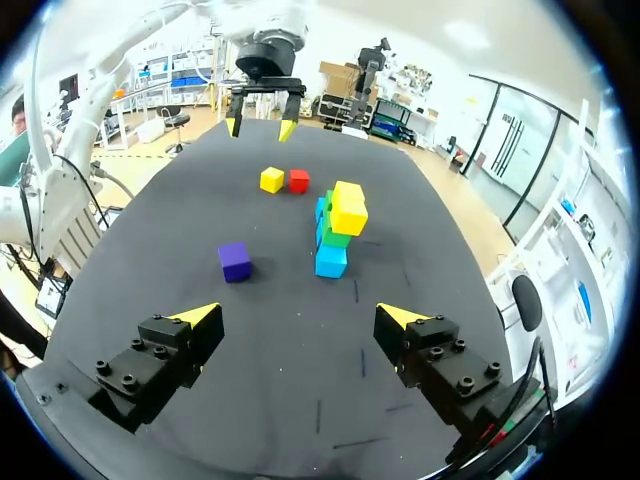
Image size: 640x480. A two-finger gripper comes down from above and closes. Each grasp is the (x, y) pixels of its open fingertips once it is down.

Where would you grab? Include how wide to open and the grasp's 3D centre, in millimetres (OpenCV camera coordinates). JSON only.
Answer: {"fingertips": [[313, 212], [369, 220]], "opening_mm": 70, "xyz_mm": [42, -19, 243]}

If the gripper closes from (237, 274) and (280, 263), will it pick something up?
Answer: No

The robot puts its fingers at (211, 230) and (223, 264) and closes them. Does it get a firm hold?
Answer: No

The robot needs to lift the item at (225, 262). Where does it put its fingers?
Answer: [[213, 271], [256, 261]]

